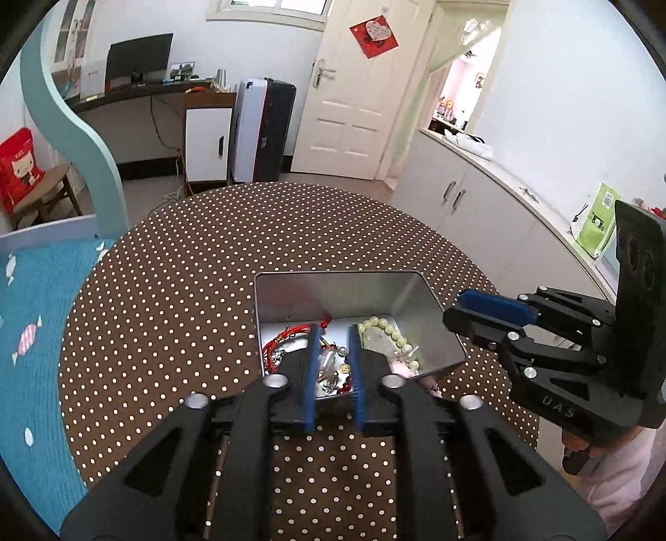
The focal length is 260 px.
Note to self: check how much farther the surface at (221, 83) is from the camera than the round table at pixel (166, 291). (Unit: inches) Format: JSON Answer: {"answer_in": 45.4}
How far into the scene is the surface at (210, 220), counting from the camera, in inches? Format: JSON Answer: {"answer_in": 11.9}
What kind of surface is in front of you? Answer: It is a rounded table with a brown covering patterned with small white dots.
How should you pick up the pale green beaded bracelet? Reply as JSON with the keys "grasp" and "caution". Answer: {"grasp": "Pinch a few beads gently between the fingertips and lift straight up", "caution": "Lift slowly so it doesn't snag on the other jewellery or snap its string"}
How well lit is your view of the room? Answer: The room is brightly and fairly evenly lit, so most things are easy to make out.
